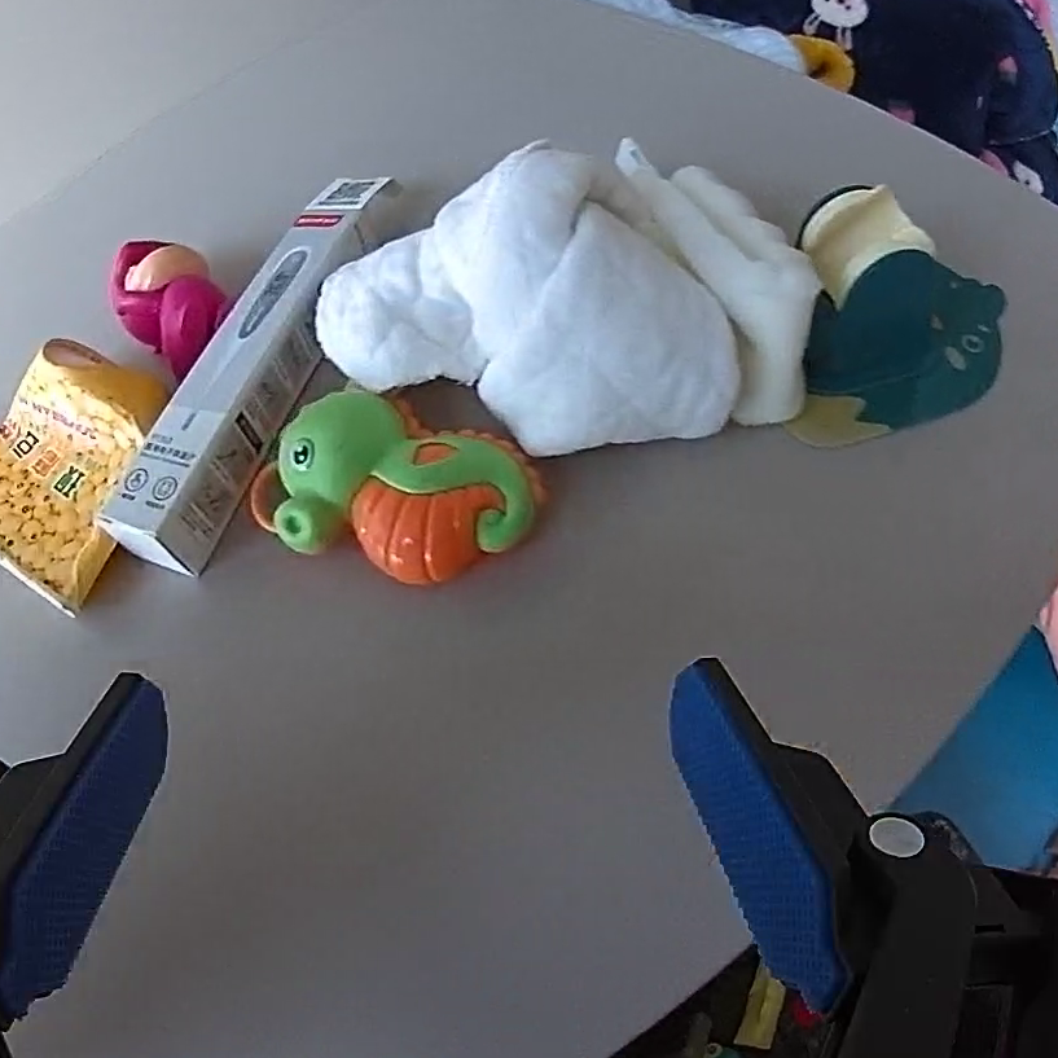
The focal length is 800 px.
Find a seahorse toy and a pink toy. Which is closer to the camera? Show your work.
Seahorse toy: at (429, 505), depth: about 20.3 cm
Pink toy: at (170, 306), depth: about 26.7 cm
Compare the depths: 20.3 < 26.7
Closer to the camera: seahorse toy
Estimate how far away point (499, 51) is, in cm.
38.3
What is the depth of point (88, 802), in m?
0.082
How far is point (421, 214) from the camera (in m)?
0.311
